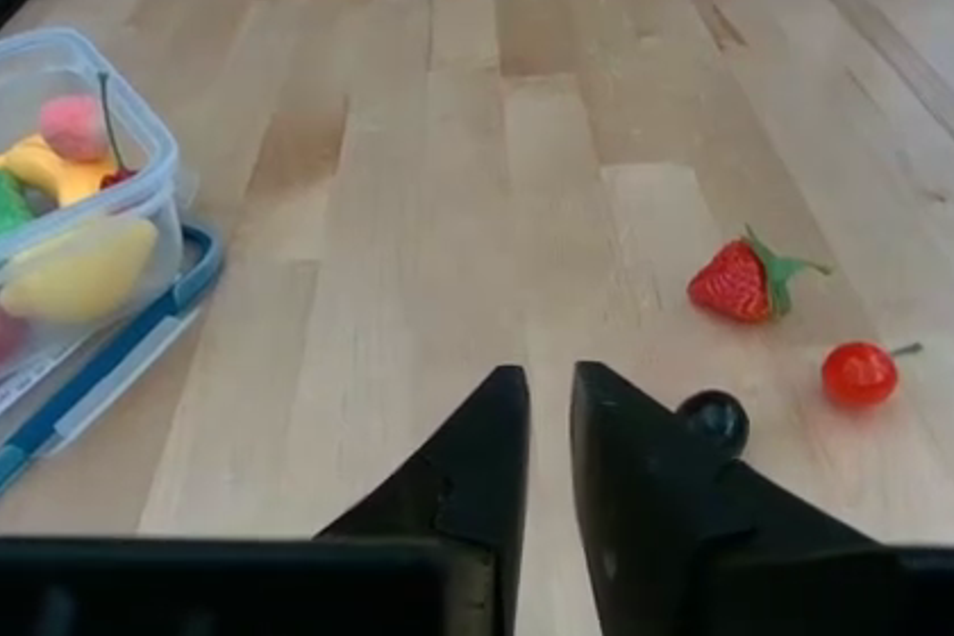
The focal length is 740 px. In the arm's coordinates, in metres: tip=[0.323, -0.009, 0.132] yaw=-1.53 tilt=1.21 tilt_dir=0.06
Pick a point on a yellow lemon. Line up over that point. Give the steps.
Yellow lemon: pixel (80, 275)
Going straight down, the gripper lands: below the picture
Error right in the picture: about -0.170 m
Error up in the picture: about 0.142 m
Picture right, in the arm's axes = (cos(yaw), sin(yaw)) = (cos(-1.53), sin(-1.53)) = (0.041, -0.999)
Picture up, in the arm's axes = (-sin(yaw), cos(yaw)) = (0.999, 0.041)
Move = error right * picture right + error up * picture up = -0.170 * (0.041, -0.999) + 0.142 * (0.999, 0.041) = (0.135, 0.176) m
New position = tip + move = (0.323, -0.009) + (0.135, 0.176) = (0.458, 0.167) m
Length of the move = sqrt(0.135^2 + 0.176^2) = 0.222 m
Lined up already (within 0.02 m)? 0.222 >= 0.02, so no
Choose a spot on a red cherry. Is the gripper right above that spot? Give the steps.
Red cherry: pixel (859, 378)
Going straight down, the gripper lands: below the picture
Error right in the picture: about 0.114 m
Error up in the picture: about 0.099 m
Picture right, in the arm's axes = (cos(yaw), sin(yaw)) = (cos(-1.53), sin(-1.53)) = (0.041, -0.999)
Picture up, in the arm's axes = (-sin(yaw), cos(yaw)) = (0.999, 0.041)
Move = error right * picture right + error up * picture up = 0.114 * (0.041, -0.999) + 0.099 * (0.999, 0.041) = (0.104, -0.110) m
New position = tip + move = (0.323, -0.009) + (0.104, -0.110) = (0.427, -0.119) m
Length of the move = sqrt(0.104^2 + (-0.110)^2) = 0.151 m
Lined up (within 0.02 m)? 0.151 >= 0.02, so no
